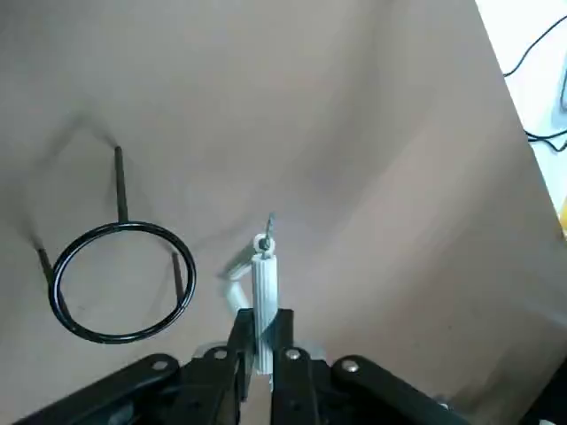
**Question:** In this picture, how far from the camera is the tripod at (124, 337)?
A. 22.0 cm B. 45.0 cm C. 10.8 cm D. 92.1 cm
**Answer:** A

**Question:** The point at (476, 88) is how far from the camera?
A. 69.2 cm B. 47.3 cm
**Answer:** B

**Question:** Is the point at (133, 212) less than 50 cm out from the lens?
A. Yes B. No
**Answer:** A

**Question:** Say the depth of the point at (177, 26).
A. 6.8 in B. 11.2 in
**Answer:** B

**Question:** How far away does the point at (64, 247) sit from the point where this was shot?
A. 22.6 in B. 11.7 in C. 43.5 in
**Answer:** B

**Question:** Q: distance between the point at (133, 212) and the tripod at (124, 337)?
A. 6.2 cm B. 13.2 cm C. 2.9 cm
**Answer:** B

